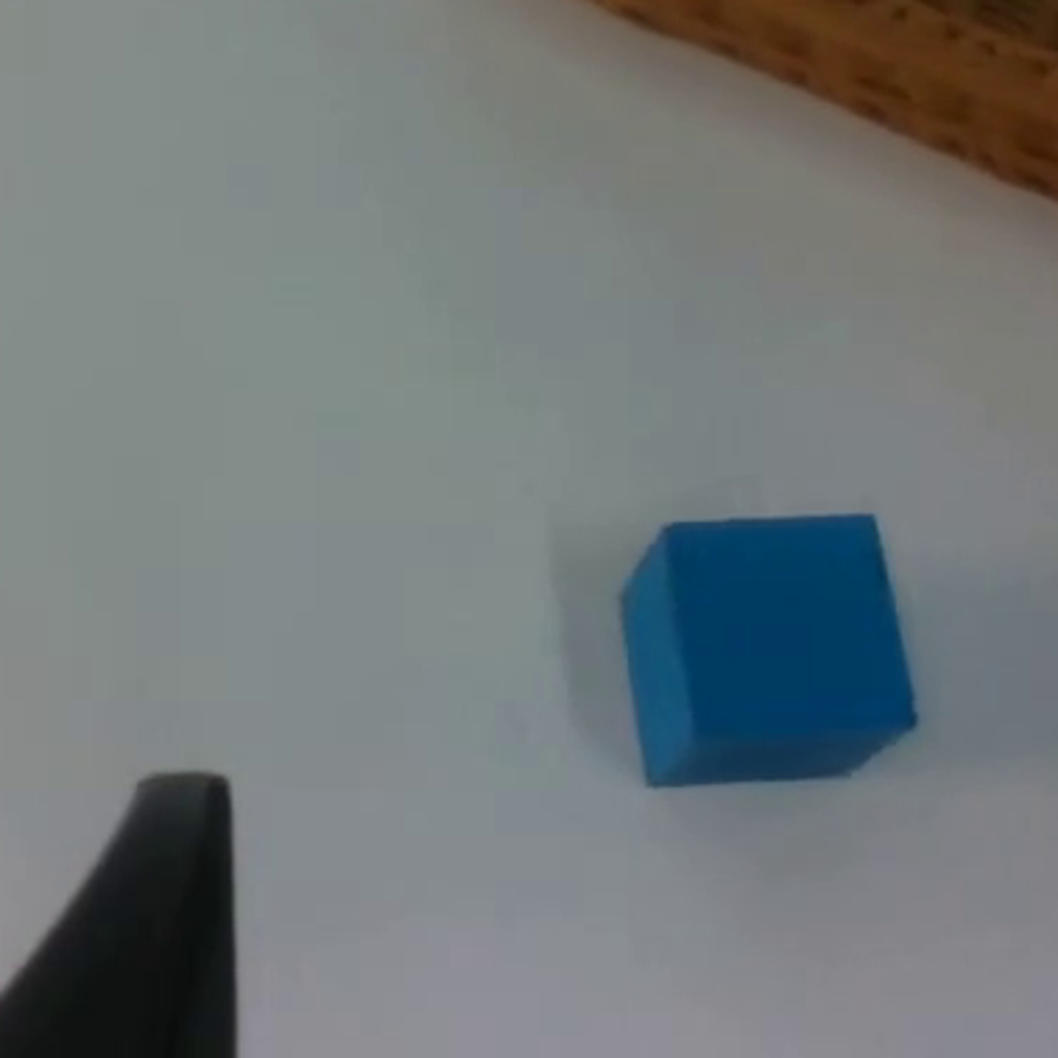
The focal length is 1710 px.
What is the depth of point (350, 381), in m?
0.453
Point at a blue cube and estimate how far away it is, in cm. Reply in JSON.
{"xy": [763, 646], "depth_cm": 37.3}
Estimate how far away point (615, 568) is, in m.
0.432
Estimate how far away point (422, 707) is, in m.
0.414
